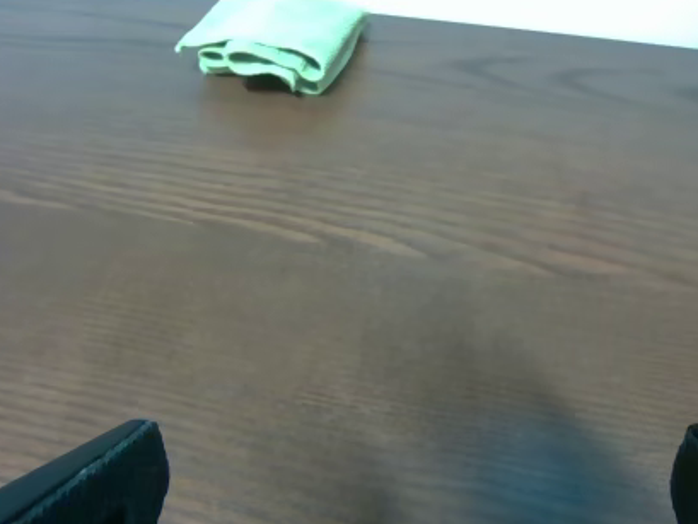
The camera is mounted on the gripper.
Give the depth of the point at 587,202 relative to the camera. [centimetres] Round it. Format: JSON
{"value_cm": 35}
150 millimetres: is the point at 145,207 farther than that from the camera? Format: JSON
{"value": true}
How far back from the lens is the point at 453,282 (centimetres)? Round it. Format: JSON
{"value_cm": 31}
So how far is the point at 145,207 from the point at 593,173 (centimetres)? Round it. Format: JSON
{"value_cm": 30}
